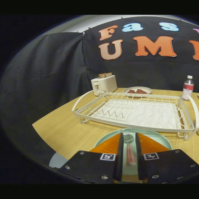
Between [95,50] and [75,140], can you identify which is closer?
[75,140]

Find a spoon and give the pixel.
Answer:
(130, 155)

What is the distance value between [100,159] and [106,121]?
0.762ft

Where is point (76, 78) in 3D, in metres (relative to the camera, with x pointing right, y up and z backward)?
(-0.302, 0.302, -1.092)

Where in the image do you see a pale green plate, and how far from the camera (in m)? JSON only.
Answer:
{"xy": [163, 138], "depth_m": 0.173}

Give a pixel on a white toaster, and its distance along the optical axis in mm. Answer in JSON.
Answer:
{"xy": [104, 84], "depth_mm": 624}

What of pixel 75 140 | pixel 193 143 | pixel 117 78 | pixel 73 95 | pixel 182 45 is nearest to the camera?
pixel 193 143

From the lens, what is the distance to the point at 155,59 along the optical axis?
0.556m

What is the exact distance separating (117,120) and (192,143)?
0.295 m

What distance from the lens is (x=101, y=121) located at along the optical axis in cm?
30.8

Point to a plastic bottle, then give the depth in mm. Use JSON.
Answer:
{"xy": [188, 88], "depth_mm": 313}

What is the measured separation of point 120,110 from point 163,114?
0.668 feet

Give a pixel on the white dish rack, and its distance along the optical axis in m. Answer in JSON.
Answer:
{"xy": [140, 127], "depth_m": 0.219}

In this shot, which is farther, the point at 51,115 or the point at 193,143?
the point at 51,115

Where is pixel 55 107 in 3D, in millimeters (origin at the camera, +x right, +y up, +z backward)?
(-575, -111, -1055)

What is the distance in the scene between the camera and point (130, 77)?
2.543 feet

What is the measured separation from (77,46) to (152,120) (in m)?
1.177

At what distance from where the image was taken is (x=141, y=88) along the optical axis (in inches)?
25.91

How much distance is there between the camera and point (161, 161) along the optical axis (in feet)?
0.147

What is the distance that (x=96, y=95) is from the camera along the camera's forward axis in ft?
2.317

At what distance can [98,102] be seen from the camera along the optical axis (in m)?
0.558

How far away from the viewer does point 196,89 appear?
0.401 metres
